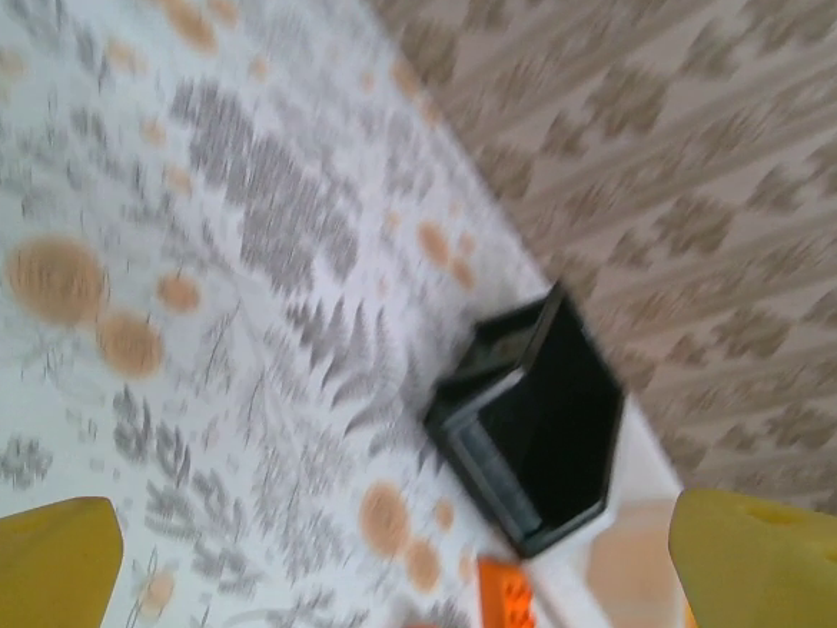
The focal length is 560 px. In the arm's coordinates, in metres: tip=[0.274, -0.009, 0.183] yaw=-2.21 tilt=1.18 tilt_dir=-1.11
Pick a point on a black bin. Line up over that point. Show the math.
Black bin: pixel (552, 398)
Where the gripper would land: (32, 578)
Offset right in the picture: about 0.376 m
Offset up in the picture: about 0.163 m
Picture right, in the arm's axes = (cos(yaw), sin(yaw)) = (cos(-2.21), sin(-2.21)) = (-0.597, -0.803)
Picture up, in the arm's axes = (-sin(yaw), cos(yaw)) = (0.803, -0.597)
Move = offset right * picture right + offset up * picture up = 0.376 * (-0.597, -0.803) + 0.163 * (0.803, -0.597) = (-0.094, -0.399) m
Target = tip + move = (0.274, -0.009) + (-0.094, -0.399) = (0.180, -0.408) m
Distance to move = sqrt((-0.094)^2 + (-0.399)^2) = 0.410 m
Lined up before the move (within 0.02 m)? 0.410 >= 0.02, so no
